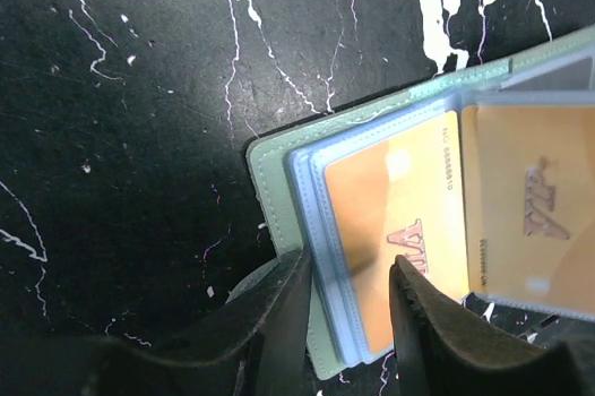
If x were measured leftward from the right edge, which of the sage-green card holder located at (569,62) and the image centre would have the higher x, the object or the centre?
the centre

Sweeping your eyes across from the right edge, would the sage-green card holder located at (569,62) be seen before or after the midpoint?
before

